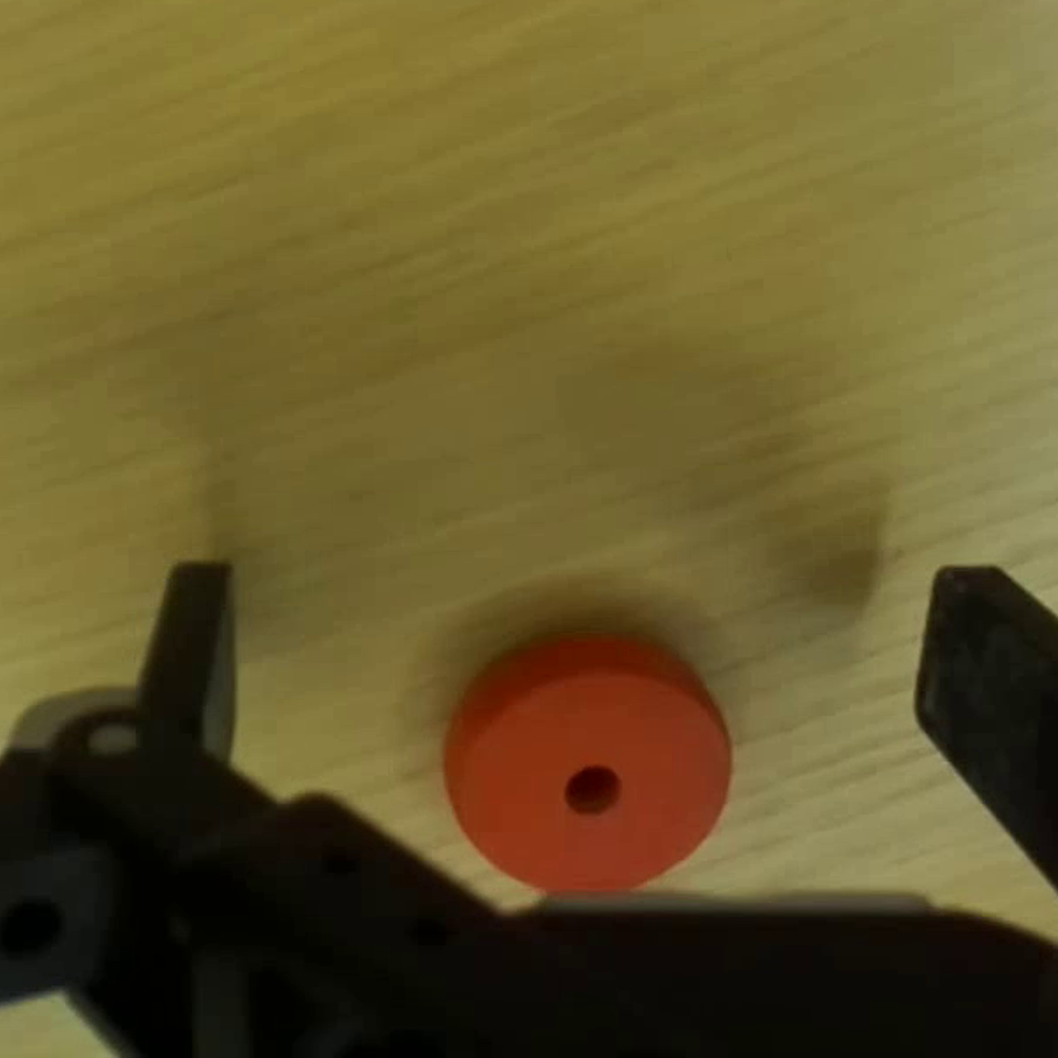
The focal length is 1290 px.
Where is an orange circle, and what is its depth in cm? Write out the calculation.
Location: (588, 746)
Endpoints: (445, 763), (730, 763)
Span in the image = 730 - 445 = 285 px
Real span: about 3.6 cm
Distance = focal length * real span / span in the image = 1290 * 3.6 / 285 = 16.3 cm
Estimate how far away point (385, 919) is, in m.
0.09
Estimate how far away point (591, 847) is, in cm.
16.8
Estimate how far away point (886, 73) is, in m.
0.14
